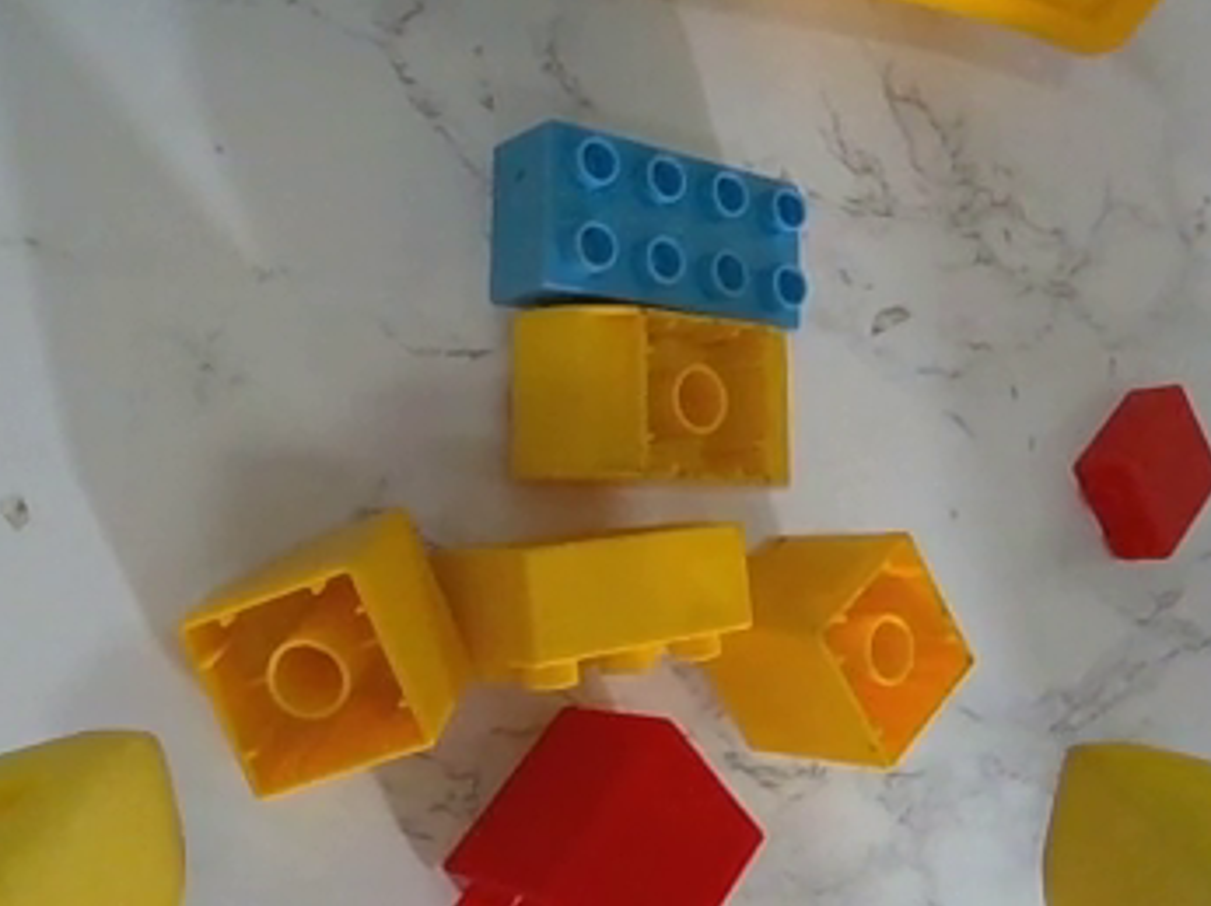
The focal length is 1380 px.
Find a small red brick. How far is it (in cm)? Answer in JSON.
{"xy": [1149, 466], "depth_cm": 35.8}
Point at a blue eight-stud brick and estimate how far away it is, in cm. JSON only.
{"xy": [649, 225], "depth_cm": 26.1}
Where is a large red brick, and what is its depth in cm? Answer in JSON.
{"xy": [607, 855], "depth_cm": 22.4}
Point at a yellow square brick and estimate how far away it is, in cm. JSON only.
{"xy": [649, 400], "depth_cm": 25.9}
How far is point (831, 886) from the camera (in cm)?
29.5
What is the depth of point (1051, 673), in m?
0.35
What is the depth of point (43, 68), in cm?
21.6
